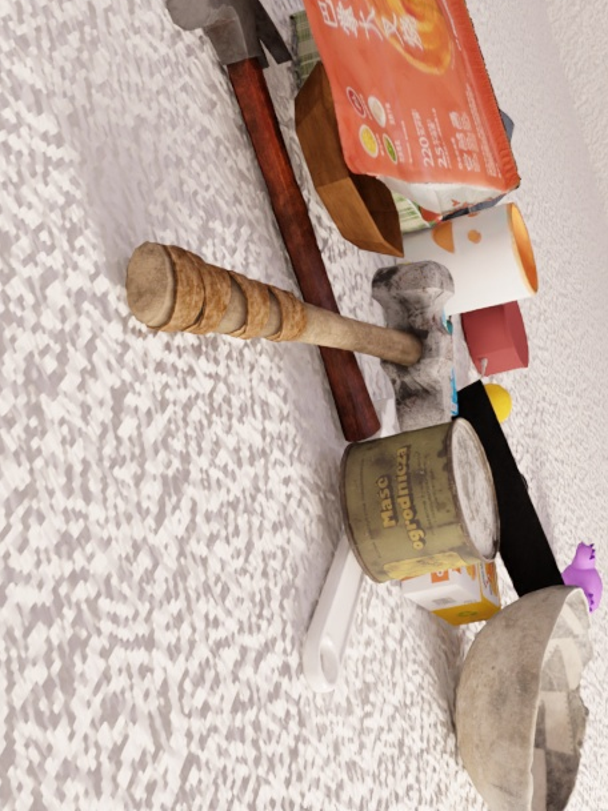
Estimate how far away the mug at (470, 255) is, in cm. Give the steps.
Edges: (403, 261), (525, 223)
True size ≈ 11.0 cm
Apparent size = sqrt((525 - 403)^2 + (261 - 223)^2) = 128 px
Focal length ≈ 1220 px
Distance from the camera = focal length * true size / apparent size = 1220 * 11.0 / 128 = 104.8 cm
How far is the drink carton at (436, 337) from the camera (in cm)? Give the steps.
Edges: (423, 261), (426, 426)
True size ≈ 13.1 cm
Apparent size = sqrt((426 - 423)^2 + (426 - 261)^2) = 165 px
Distance from the camera = focal length * true size / apparent size = 1220 * 13.1 / 165 = 96.9 cm
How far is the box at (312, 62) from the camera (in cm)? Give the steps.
Edges: (289, 20), (416, 231)
True size ≈ 19.6 cm
Apparent size = sqrt((416 - 289)^2 + (231 - 20)^2) = 246 px
Distance from the camera = focal length * true size / apparent size = 1220 * 19.6 / 246 = 97.2 cm
